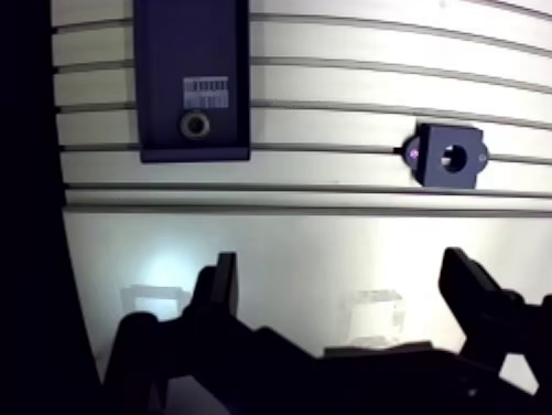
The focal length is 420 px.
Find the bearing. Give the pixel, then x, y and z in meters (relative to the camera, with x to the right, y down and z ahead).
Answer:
(195, 125), at (-0.091, -0.093, 0.467)

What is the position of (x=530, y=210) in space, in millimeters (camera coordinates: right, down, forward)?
(368, 3, 531)

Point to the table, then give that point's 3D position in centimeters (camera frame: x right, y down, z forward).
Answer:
[353,67], at (8.9, -16.1, 46.4)

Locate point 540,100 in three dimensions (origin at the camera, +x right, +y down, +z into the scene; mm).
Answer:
(356, -143, 475)

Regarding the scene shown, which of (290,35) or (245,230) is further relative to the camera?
(245,230)

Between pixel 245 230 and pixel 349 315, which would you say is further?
pixel 349 315

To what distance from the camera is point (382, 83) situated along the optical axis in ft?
1.532

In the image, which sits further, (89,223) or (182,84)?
(89,223)

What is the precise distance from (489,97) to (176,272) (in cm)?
45.9

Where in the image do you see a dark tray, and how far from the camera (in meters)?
[188, 40], 0.436 meters

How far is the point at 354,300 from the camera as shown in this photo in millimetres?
558

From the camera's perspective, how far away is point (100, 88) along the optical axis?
0.457m

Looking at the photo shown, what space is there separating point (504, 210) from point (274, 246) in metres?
0.323

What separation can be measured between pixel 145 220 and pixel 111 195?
56mm

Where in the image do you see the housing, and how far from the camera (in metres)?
[466,166], 0.479 metres

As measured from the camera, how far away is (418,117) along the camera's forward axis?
482 mm

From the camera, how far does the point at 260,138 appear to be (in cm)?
48.6

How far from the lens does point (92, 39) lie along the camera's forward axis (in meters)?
0.435

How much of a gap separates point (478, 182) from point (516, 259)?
14.2 cm

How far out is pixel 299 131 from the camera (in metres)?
0.485

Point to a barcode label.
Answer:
(205, 92)

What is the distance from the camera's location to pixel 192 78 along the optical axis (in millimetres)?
451
